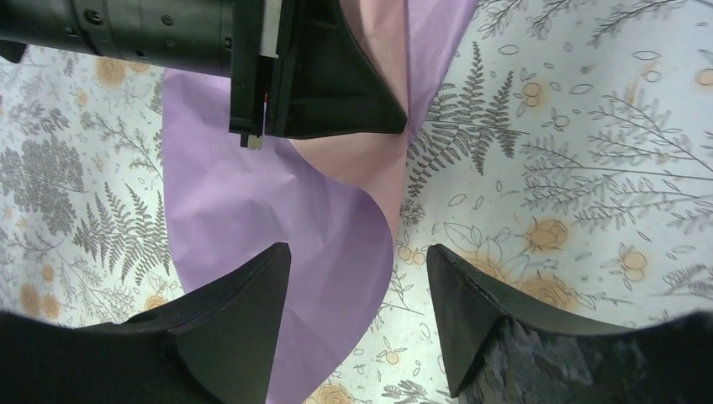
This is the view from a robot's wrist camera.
Does the hand's line of travel pass the paper seen at (250, 199) at a distance of 0.04m or less?
[A] No [B] Yes
=> A
